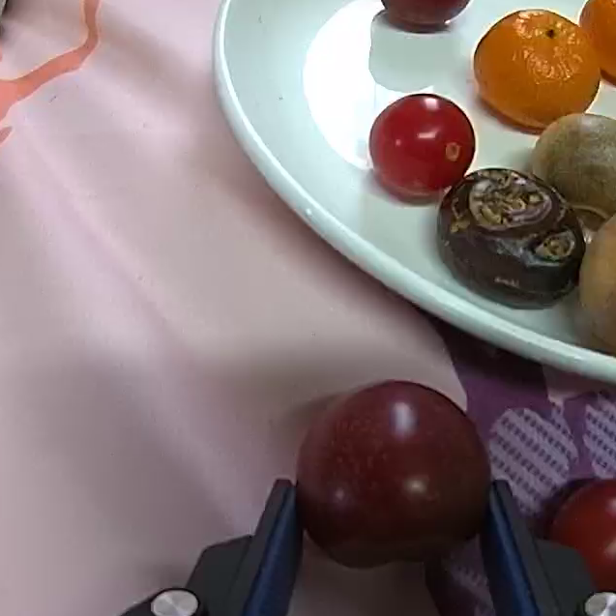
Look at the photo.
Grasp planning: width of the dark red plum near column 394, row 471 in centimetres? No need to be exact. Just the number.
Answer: 4
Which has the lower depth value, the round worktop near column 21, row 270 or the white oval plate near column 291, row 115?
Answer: round worktop
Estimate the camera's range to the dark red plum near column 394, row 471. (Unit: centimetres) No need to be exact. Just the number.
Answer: 11
